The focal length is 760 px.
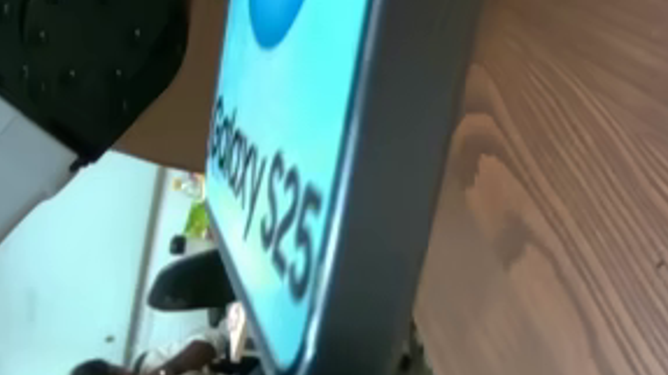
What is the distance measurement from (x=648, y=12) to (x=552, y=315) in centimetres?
20.5

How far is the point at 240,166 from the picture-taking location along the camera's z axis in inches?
3.33

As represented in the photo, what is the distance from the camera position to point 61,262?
2.949 metres

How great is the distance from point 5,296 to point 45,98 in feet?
9.938

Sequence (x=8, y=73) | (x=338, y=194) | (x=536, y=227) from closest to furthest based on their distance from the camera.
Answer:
(x=338, y=194), (x=8, y=73), (x=536, y=227)

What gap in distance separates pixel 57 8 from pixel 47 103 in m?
0.031

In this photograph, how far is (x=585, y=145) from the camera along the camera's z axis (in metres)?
0.538

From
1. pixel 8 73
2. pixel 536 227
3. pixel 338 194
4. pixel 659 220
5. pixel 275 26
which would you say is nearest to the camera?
pixel 338 194

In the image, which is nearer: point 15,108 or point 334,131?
point 334,131

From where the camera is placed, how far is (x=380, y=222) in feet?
0.171

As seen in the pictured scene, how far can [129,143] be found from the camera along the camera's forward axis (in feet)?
2.779

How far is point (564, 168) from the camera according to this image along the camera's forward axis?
0.558m

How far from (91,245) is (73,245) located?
0.239ft

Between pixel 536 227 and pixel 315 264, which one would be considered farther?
pixel 536 227

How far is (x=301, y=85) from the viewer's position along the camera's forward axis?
6.4 cm

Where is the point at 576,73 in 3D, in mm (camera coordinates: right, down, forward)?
(174, -81, 572)

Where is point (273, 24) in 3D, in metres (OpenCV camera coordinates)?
(-0.006, -0.016, 0.078)

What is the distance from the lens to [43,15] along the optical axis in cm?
22.4

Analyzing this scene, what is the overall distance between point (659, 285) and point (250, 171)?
408mm

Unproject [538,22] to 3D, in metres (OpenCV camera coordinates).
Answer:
(0.164, -0.132, 0.641)

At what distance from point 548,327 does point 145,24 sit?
394 mm

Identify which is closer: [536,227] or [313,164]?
[313,164]

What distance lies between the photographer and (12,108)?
24.1cm
